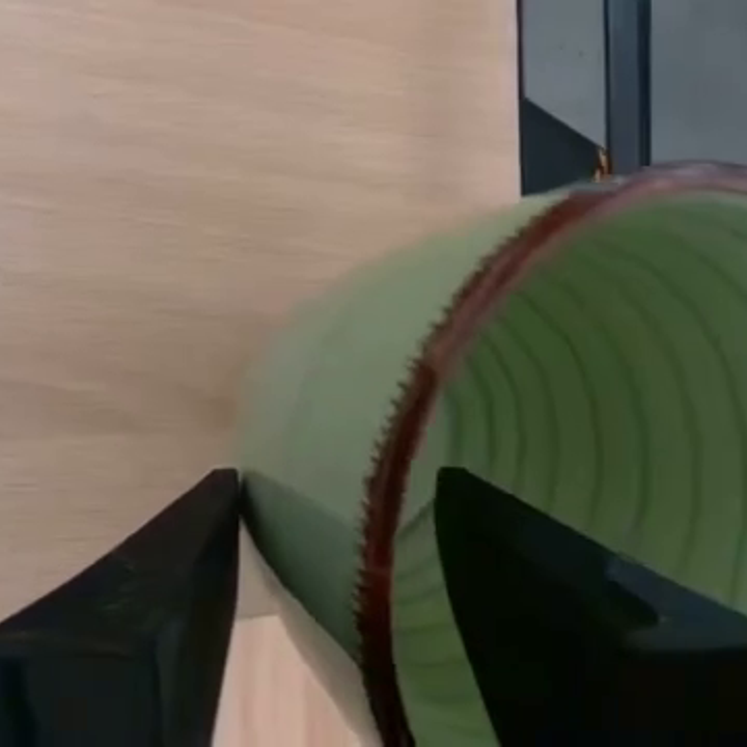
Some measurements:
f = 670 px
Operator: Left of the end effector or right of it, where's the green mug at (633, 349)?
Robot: Right.
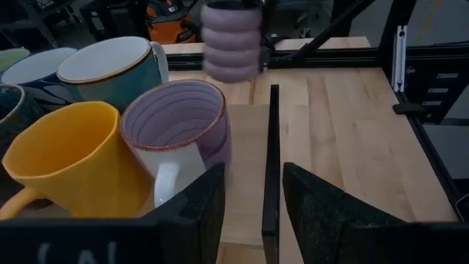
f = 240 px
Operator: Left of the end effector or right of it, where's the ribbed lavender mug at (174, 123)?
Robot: Left.
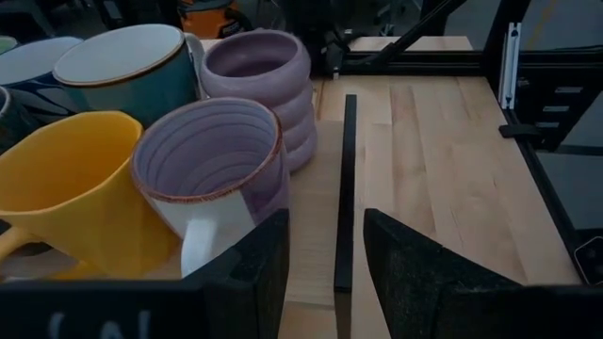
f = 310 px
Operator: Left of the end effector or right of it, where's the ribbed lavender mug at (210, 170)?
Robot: Left.
